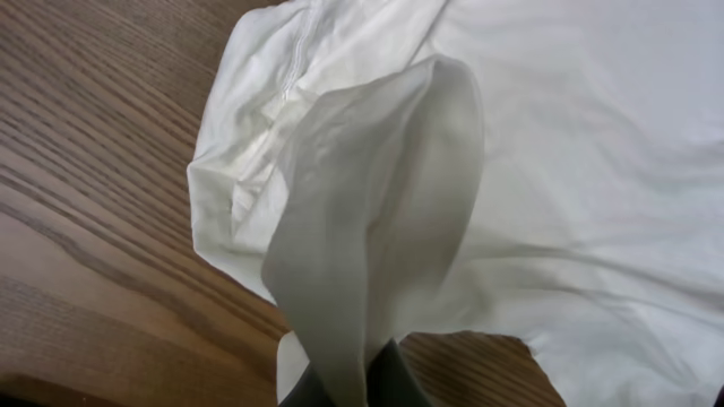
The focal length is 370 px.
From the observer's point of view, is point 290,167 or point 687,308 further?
point 687,308

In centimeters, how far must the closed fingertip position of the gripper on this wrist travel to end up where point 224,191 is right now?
16.5

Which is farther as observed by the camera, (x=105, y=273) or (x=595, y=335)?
(x=595, y=335)

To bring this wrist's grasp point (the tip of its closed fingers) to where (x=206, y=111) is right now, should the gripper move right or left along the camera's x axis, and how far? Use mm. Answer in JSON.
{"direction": "left", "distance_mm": 92}

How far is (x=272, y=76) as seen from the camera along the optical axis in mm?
216

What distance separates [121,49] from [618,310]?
0.428 m

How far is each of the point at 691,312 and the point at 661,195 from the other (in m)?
0.130

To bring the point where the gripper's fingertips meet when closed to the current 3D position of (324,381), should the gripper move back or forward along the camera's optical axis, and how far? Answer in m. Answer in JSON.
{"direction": "back", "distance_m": 0.033}

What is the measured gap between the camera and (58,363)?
247 millimetres

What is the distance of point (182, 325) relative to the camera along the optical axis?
0.843 feet

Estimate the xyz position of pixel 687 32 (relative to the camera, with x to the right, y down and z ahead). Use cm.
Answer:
(24.3, -12.9, 27.2)

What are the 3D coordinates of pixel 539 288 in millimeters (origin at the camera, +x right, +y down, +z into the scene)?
(149, 71, 309)

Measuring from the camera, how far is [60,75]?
20.0 cm

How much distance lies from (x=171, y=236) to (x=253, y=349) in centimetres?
10.5

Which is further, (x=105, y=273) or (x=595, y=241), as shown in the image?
(x=595, y=241)

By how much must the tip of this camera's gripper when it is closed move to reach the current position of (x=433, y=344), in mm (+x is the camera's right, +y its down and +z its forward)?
(61, 84, 213)

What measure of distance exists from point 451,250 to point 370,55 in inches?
6.00

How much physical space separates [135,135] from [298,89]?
100mm

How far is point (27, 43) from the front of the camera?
193 mm

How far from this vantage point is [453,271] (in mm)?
288

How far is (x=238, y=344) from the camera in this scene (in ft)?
0.887

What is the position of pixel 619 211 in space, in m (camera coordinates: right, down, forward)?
(0.217, 0.006, 0.308)

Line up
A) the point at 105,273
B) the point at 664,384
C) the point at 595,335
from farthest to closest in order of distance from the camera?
the point at 664,384, the point at 595,335, the point at 105,273

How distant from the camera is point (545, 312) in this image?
1.038ft

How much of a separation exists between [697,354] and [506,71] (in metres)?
0.345

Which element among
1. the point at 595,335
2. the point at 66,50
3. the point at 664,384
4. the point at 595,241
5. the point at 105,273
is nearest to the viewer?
the point at 66,50

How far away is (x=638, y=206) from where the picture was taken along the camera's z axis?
1.020 ft
